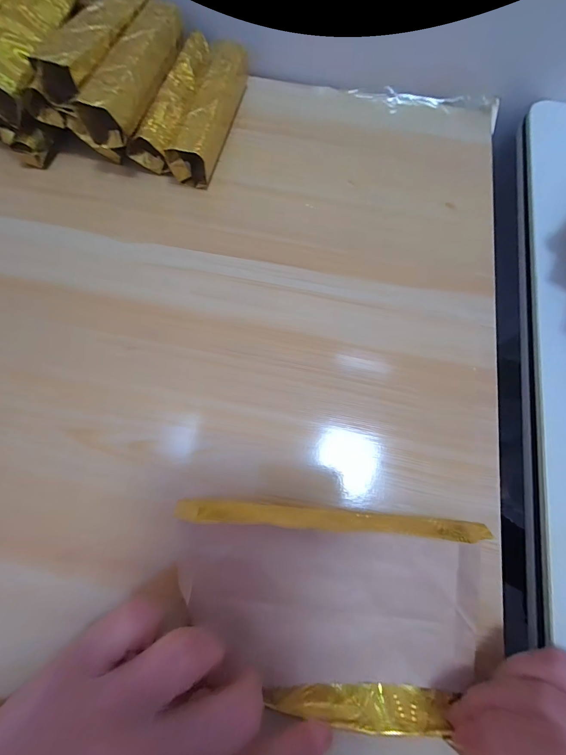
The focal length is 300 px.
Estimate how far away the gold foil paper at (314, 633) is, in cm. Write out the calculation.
Opposite edges: (180, 589), (479, 589)
Real size: about 14.5 cm
Size in the image = 479 - 180 = 299 px
Distance from the camera = focal length * real size / size in the image = 300 * 14.5 / 299 = 14.5 cm
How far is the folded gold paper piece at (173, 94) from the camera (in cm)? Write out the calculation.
Opposite edges: (194, 32), (145, 169)
Real size: about 12.1 cm
Size in the image = sqrt((194 - 145)^2 + (169 - 32)^2) = 145 px
Distance from the camera = focal length * real size / size in the image = 300 * 12.1 / 145 = 25.0 cm
